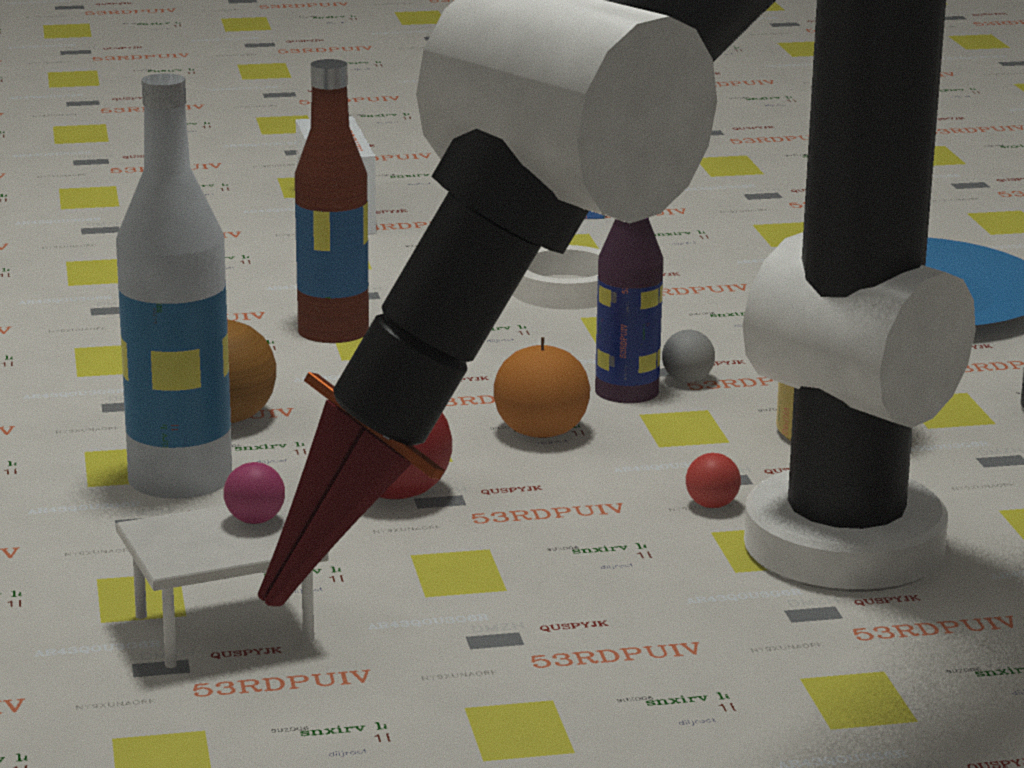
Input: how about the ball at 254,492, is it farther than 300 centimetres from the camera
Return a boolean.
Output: false
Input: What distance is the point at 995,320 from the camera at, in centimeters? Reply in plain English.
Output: The depth is 214 centimetres.
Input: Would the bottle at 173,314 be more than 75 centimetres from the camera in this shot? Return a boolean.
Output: true
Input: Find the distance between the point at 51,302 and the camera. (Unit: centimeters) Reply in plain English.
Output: Approximately 221 centimetres.
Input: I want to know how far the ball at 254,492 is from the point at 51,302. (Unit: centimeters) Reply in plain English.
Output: That's roughly 64 centimetres.
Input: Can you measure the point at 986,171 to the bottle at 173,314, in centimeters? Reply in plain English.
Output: Looks like 108 centimetres.
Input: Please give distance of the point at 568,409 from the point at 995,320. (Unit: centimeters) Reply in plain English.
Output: Best guess: 43 centimetres.
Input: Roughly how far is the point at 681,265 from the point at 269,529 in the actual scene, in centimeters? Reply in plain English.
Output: Looks like 76 centimetres.
